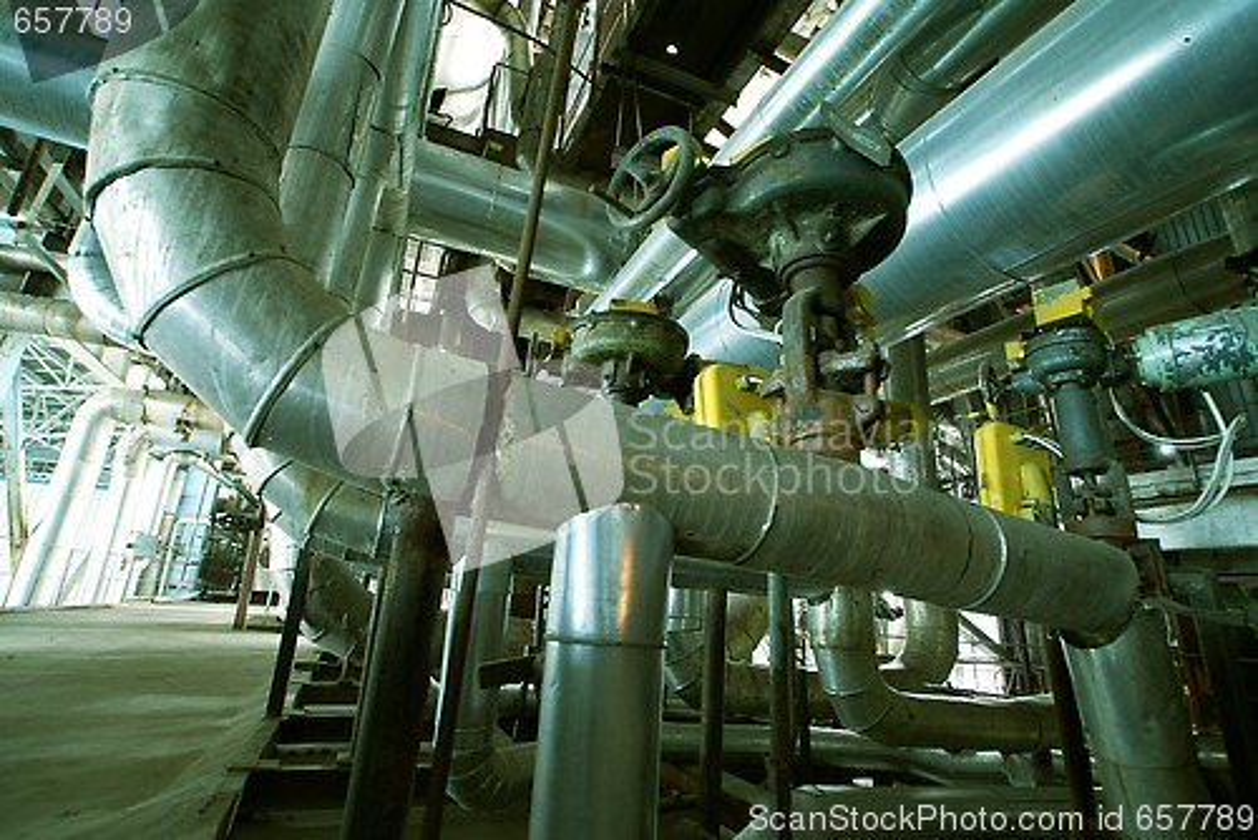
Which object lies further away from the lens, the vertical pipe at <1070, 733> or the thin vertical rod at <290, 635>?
thin vertical rod
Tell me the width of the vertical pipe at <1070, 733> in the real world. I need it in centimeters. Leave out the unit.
8.4
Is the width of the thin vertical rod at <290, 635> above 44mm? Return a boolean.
true
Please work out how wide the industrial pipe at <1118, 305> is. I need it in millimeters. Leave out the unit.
361
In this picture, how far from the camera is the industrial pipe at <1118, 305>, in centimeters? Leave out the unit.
466.6
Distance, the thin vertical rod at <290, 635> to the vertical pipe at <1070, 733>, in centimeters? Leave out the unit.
364.0
